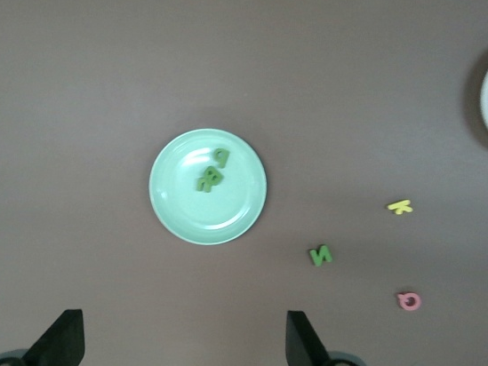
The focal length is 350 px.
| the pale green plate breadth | 20 cm |
